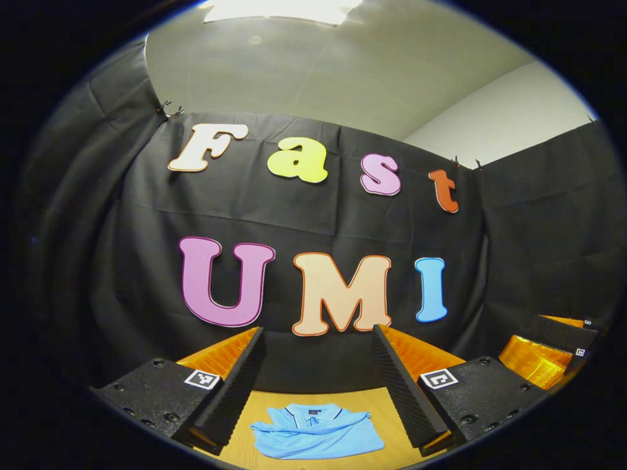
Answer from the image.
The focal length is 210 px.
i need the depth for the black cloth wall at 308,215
approximately 69.2 cm
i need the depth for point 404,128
approximately 221.1 cm
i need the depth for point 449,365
approximately 7.3 cm
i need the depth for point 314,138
approximately 82.7 cm
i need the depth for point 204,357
approximately 8.9 cm
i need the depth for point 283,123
approximately 82.4 cm
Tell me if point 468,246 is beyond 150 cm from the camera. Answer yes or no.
no
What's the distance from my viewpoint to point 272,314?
approximately 57.7 cm
